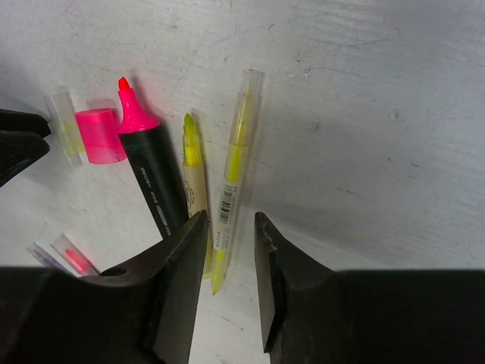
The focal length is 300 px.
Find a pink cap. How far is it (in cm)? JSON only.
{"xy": [98, 123], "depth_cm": 16.8}
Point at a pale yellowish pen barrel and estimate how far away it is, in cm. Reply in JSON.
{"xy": [194, 174], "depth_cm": 15.8}
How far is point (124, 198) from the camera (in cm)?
20.8
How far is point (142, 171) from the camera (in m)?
0.165
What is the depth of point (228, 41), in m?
0.127
